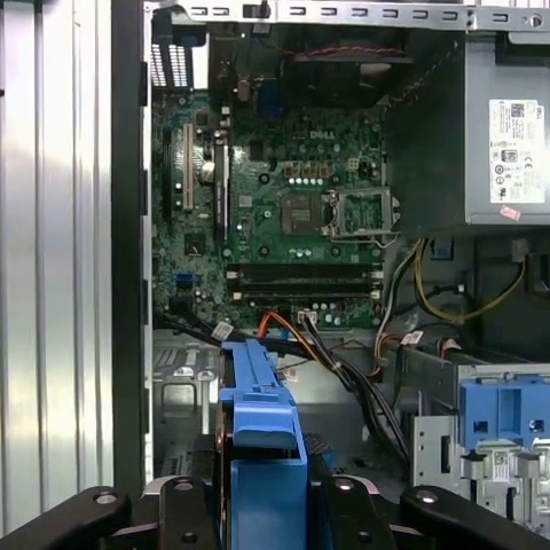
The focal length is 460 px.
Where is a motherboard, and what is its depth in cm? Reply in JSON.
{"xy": [273, 209], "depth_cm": 47.9}
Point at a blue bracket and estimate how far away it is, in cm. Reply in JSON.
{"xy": [268, 481], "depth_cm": 12.6}
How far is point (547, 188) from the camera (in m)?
0.343
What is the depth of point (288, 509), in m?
0.125
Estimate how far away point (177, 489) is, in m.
0.111
